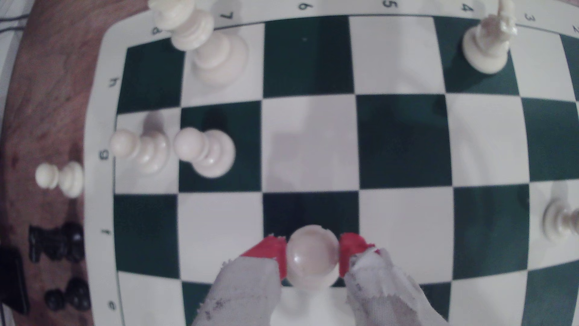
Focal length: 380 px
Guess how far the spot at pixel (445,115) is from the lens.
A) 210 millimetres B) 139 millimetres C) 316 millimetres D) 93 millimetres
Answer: B) 139 millimetres
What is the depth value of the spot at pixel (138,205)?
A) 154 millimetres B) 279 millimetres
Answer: A) 154 millimetres
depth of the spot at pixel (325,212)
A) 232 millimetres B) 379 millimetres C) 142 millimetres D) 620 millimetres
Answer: C) 142 millimetres
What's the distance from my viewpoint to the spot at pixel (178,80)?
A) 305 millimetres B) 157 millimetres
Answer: B) 157 millimetres
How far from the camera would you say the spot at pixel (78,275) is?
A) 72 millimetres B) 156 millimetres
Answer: B) 156 millimetres
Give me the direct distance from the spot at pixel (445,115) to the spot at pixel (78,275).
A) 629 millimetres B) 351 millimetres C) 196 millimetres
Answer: C) 196 millimetres
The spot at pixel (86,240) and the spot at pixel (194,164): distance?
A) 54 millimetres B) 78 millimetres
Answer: B) 78 millimetres
